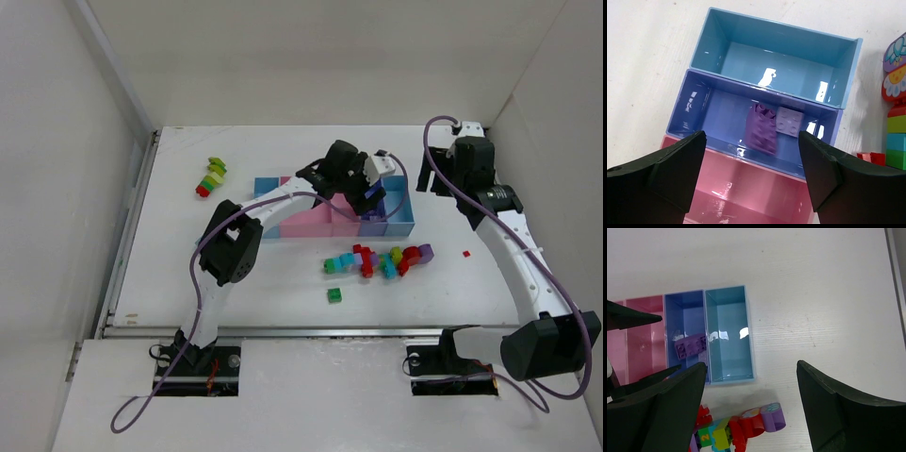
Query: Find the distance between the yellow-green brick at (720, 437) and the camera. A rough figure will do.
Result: 292 mm.
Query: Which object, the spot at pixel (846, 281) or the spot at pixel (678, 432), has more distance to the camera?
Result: The spot at pixel (846, 281).
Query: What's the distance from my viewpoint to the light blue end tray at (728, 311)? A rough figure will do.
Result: 389 mm.
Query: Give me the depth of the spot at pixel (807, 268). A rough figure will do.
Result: 394 mm.
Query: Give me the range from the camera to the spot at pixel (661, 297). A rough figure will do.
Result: 339 mm.
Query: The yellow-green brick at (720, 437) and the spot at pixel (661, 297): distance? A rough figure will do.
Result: 268 mm.
